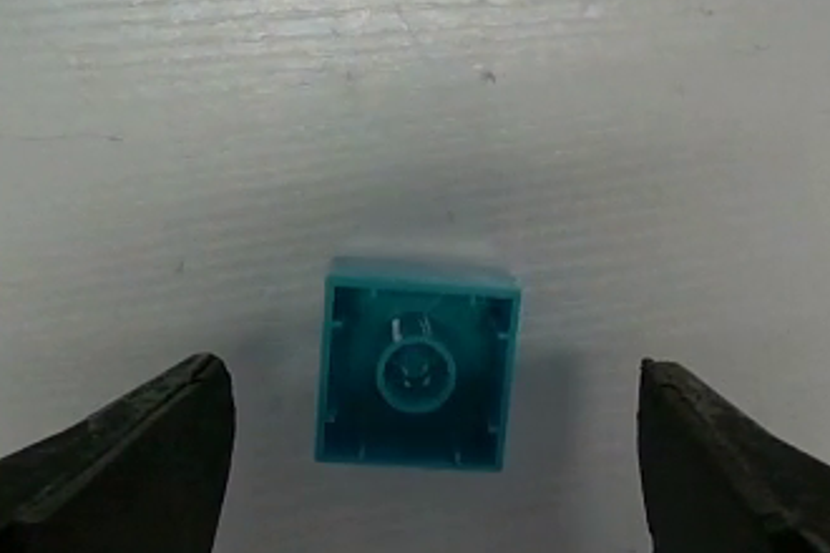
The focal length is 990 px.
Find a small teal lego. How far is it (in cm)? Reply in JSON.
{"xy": [416, 385], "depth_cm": 16.6}
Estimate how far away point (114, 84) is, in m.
0.17
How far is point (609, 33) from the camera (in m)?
0.18
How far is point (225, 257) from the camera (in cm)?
17.9
